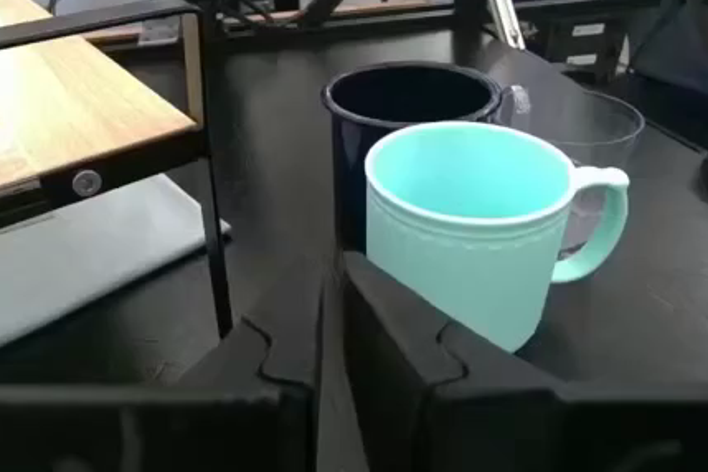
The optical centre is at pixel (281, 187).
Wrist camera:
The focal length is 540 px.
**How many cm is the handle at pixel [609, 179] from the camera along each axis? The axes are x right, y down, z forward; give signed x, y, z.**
14.0, -0.4, 22.6

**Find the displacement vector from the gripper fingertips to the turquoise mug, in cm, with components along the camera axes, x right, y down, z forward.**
7.7, -2.1, 13.3

